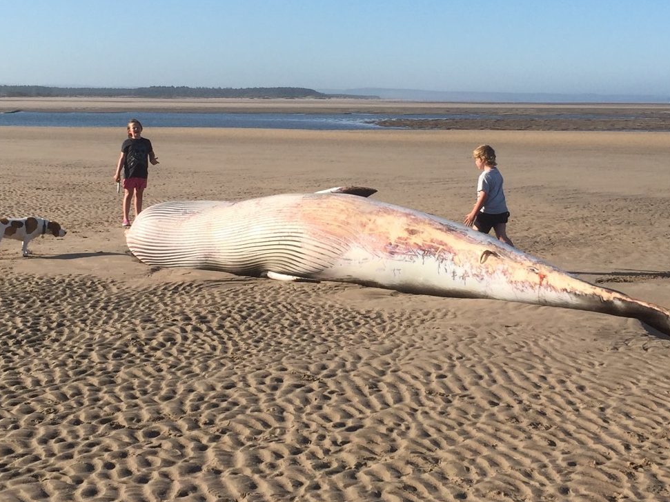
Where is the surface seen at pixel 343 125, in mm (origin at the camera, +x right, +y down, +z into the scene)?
(551, -8294, 57271)

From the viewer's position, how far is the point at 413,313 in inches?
334

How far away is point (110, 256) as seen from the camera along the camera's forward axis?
11.3 metres

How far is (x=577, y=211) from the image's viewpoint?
53.2 ft

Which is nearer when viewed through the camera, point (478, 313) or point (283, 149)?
point (478, 313)

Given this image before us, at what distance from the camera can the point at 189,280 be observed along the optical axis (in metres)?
9.97

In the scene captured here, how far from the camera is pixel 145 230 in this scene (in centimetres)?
1089

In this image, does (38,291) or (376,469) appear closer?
(376,469)

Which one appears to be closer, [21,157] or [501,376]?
[501,376]

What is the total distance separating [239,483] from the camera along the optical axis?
486 centimetres

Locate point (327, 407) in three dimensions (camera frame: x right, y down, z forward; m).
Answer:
(-0.05, 1.07, 5.97)

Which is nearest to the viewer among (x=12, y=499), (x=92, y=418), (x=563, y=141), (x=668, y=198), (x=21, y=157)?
(x=12, y=499)

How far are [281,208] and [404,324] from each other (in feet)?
9.13

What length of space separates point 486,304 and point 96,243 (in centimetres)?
625

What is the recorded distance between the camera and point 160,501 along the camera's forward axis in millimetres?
4644

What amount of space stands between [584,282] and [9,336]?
533 centimetres

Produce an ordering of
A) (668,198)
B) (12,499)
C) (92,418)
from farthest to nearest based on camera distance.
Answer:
1. (668,198)
2. (92,418)
3. (12,499)

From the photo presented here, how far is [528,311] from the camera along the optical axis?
836 cm

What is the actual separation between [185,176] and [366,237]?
44.3ft

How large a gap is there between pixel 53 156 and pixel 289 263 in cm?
2027

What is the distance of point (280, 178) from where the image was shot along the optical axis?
21.8 metres

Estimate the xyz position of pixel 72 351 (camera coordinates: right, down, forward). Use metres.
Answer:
(-2.16, 0.83, 7.20)

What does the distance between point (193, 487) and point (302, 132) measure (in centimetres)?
3944
